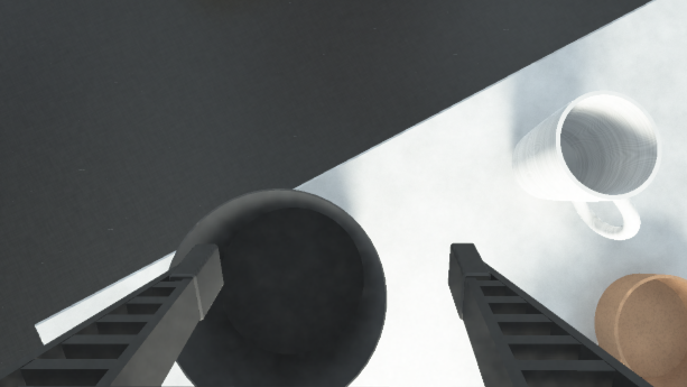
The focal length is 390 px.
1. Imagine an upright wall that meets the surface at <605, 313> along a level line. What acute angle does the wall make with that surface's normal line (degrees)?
86 degrees
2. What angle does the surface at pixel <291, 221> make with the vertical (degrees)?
90 degrees
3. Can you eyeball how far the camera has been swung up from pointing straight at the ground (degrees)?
6 degrees
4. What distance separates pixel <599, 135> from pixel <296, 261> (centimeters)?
26.5 cm
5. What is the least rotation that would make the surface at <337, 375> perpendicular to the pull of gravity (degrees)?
89 degrees
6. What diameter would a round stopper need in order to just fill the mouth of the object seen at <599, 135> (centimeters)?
7.0 cm
